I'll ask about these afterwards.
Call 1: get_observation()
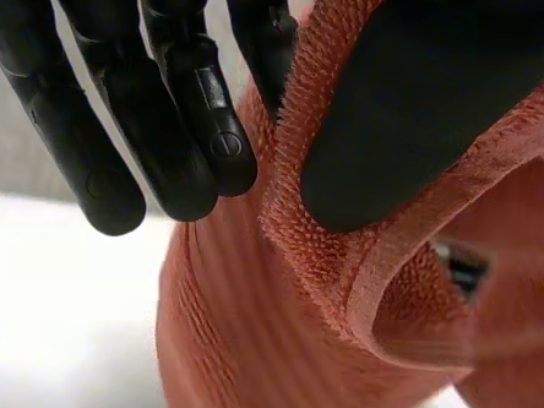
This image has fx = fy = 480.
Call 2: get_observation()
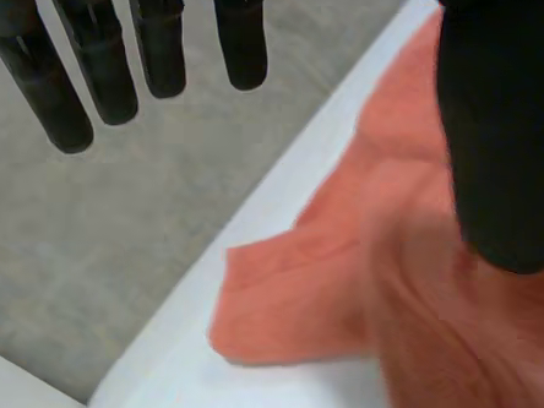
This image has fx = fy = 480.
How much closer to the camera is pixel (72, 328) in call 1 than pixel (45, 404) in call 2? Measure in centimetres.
30.4

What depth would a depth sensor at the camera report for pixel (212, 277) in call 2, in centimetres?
56.6

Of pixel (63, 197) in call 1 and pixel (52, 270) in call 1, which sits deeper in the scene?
pixel (63, 197) in call 1

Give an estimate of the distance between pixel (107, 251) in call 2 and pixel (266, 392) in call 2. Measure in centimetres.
40.8

